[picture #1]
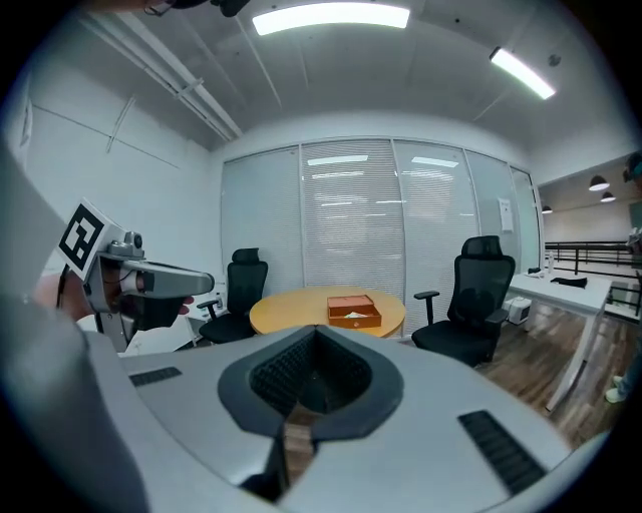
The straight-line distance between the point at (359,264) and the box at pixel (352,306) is 0.86 m.
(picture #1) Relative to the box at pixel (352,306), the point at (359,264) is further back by 0.81 m.
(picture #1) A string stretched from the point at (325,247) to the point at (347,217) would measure 0.40 m.
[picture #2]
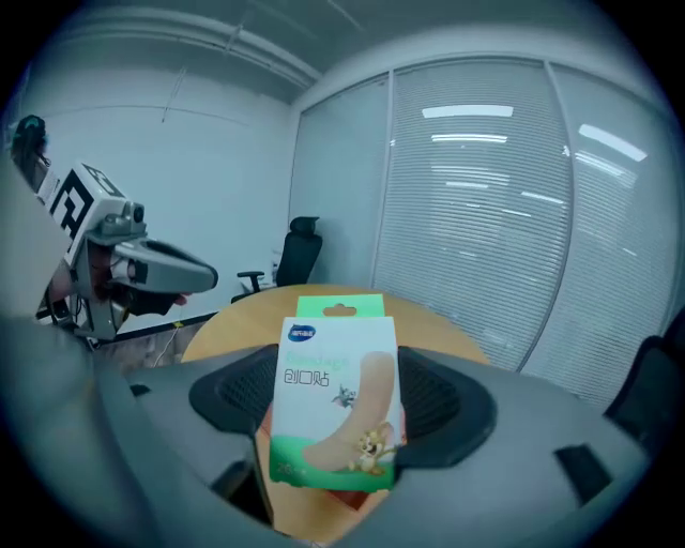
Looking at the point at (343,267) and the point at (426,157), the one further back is the point at (343,267).
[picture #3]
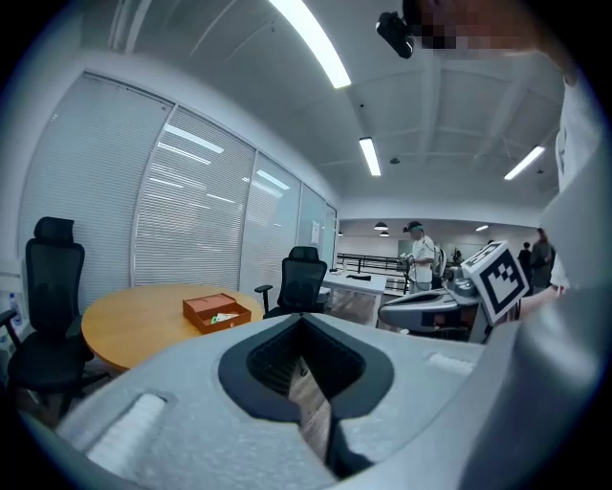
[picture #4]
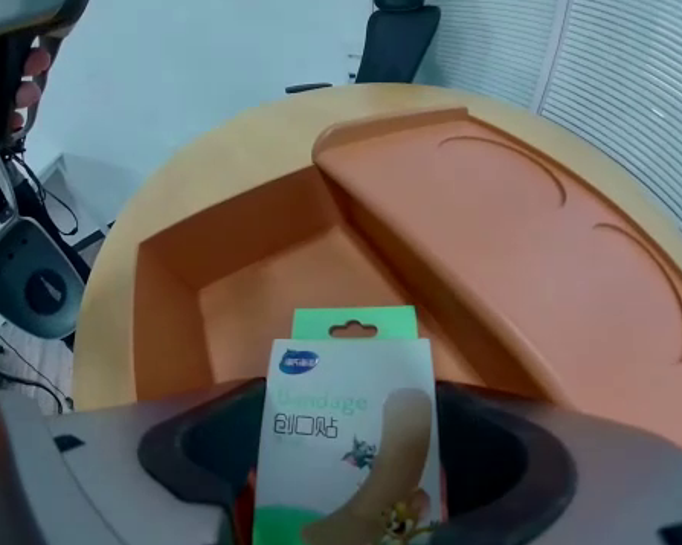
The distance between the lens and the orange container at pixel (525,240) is 0.09 m.
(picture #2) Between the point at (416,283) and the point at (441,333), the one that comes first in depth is the point at (441,333).
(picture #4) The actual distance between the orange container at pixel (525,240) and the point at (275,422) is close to 0.13 m.
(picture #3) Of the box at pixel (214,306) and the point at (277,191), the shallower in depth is the box at pixel (214,306).
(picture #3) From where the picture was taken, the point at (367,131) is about 2.38 m away.
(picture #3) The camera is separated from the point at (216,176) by 1.31 m.
